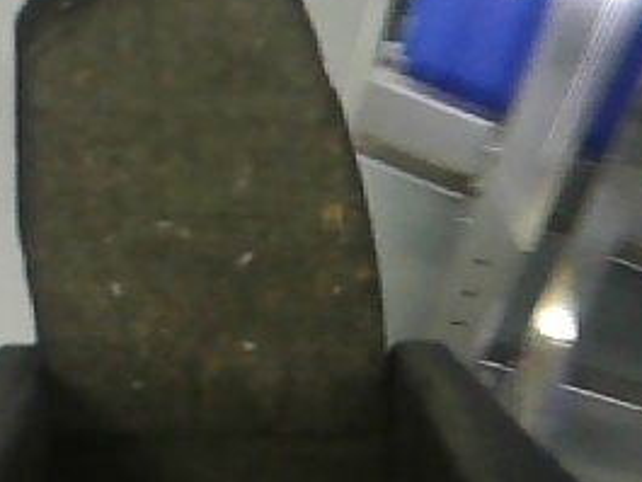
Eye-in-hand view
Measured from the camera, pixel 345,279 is 11.5 cm away.
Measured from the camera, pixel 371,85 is 114.2 cm away.
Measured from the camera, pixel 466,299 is 122.3 cm away.
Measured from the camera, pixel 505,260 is 116.9 cm away.
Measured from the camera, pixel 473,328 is 124.8 cm away.
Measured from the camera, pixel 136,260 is 11.4 cm away.
